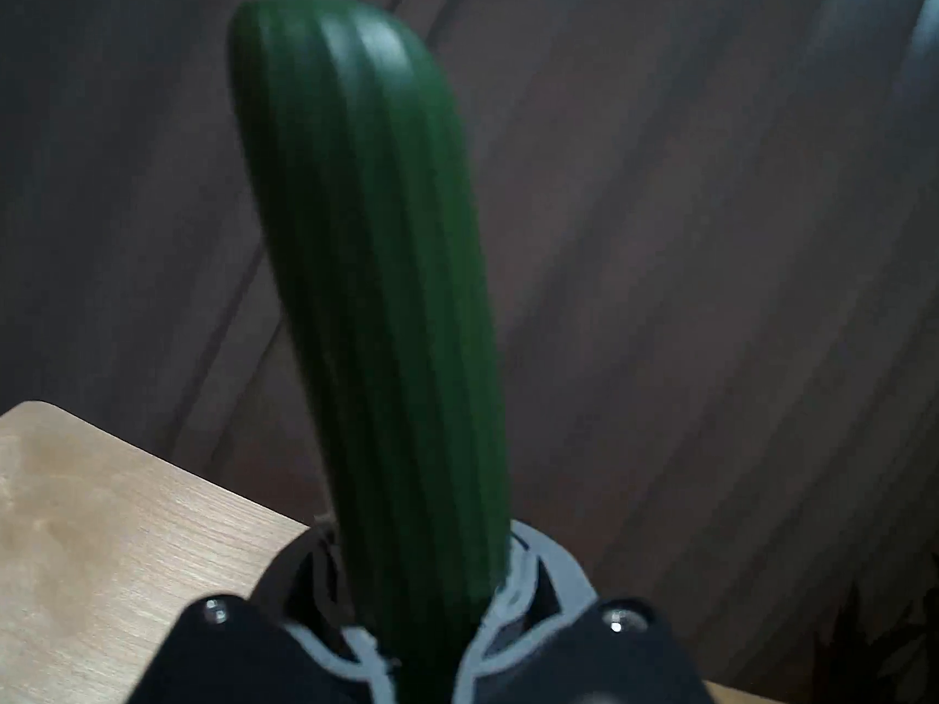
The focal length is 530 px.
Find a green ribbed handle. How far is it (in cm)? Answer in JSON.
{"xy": [344, 105], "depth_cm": 6.1}
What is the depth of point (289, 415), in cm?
102.9
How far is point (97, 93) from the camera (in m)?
0.82
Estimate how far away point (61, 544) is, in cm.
27.4
